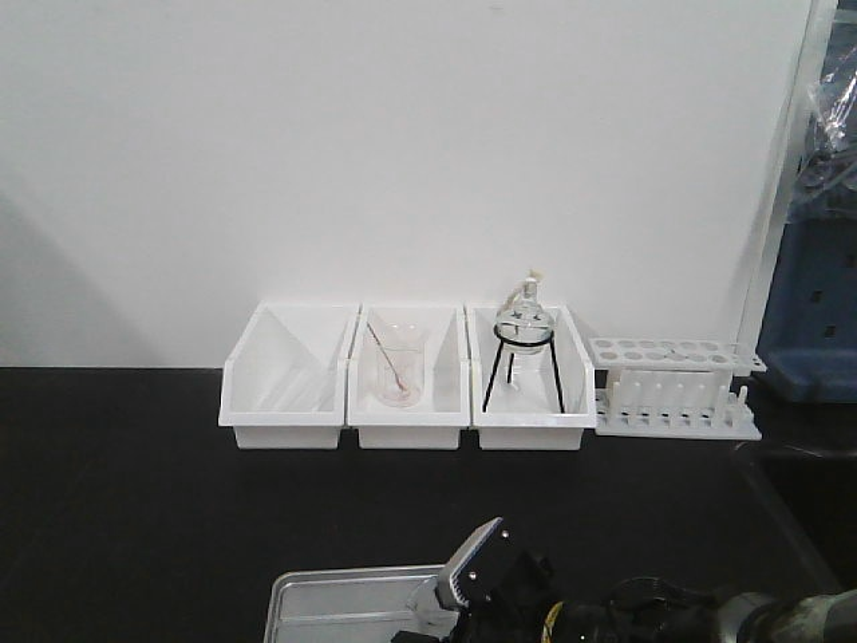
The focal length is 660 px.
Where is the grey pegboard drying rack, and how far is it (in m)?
(806, 347), 0.995 m
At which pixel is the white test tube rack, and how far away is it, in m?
(662, 387), 0.933 m
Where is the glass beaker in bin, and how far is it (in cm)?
(399, 344), 101.5 cm
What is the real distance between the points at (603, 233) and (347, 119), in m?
0.396
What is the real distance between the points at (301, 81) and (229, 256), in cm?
27.2
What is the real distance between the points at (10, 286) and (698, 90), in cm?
102.8
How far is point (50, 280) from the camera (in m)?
0.995
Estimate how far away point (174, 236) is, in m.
0.966
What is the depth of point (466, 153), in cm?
91.4
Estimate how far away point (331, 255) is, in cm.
98.0
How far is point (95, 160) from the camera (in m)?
0.926
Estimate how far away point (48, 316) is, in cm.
102.2
